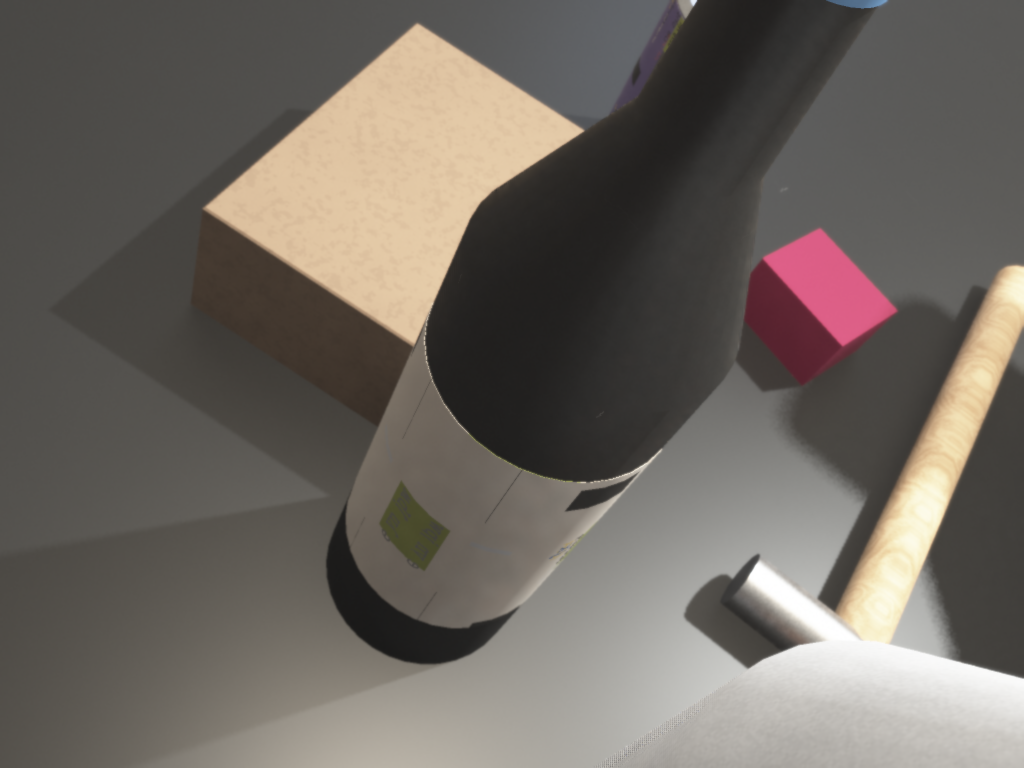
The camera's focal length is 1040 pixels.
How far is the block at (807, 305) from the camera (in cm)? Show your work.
True size ≈ 6.1 cm
Opposite edges: (766, 345), (852, 264)
Apparent size = sqrt((852 - 766)^2 + (345 - 264)^2) = 118 px
Distance = focal length * true size / apparent size = 1040 * 6.1 / 118 = 53.8 cm
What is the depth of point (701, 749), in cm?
14.9
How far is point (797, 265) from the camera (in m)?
0.525
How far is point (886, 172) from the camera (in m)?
0.659
